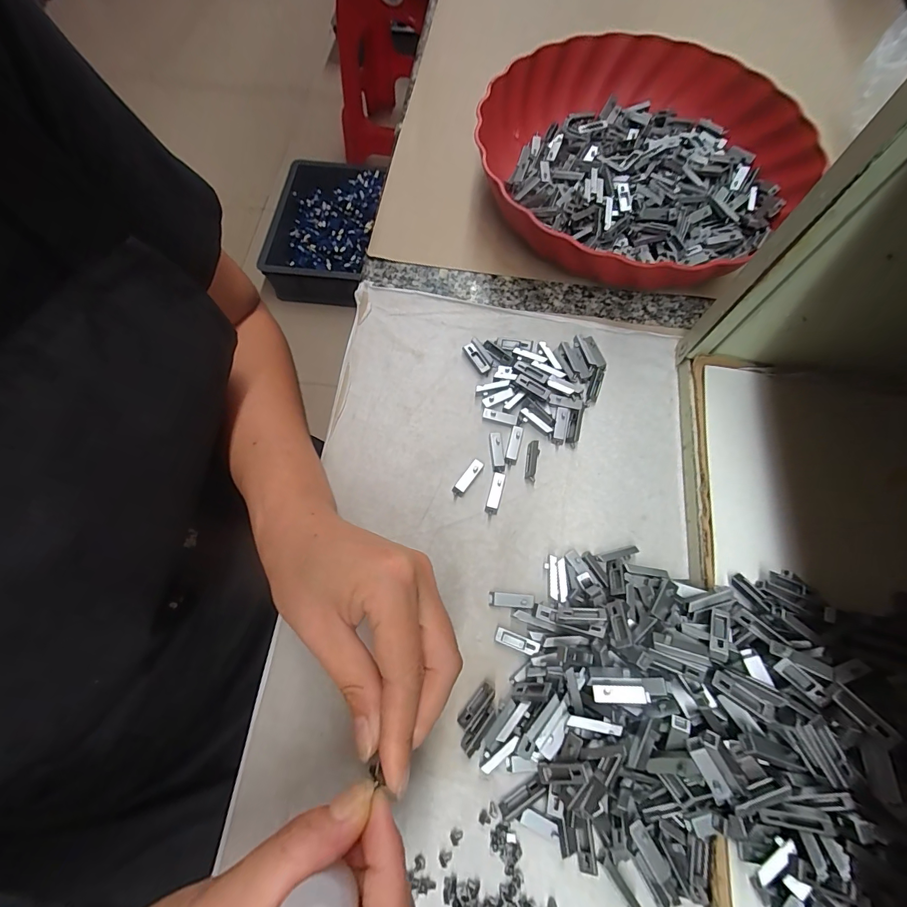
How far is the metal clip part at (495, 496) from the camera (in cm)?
25.4
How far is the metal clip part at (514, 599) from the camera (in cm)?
23.2
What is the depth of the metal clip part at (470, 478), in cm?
25.7
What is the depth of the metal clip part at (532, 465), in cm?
26.1
